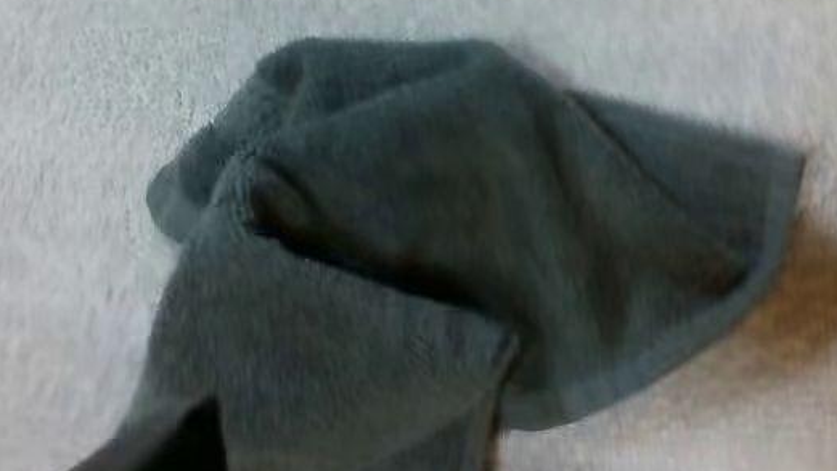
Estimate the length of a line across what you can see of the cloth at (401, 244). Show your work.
Actual size ≈ 17.5 cm
Endpoints: (250, 82), (565, 421)
Apparent size = sqrt((565 - 250)^2 + (421 - 82)^2) = 463 px
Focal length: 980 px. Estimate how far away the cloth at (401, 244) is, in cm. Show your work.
Depth = focal length * actual size / apparent size = 980 * 17.5 / 463 = 37.0 cm
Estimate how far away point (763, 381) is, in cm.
33.8
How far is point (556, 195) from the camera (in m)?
0.346
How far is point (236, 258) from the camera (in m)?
0.315
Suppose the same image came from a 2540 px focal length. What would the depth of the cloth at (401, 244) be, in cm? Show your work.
Depth = focal length * actual size / apparent size = 2540 * 17.5 / 463 = 96.0 cm
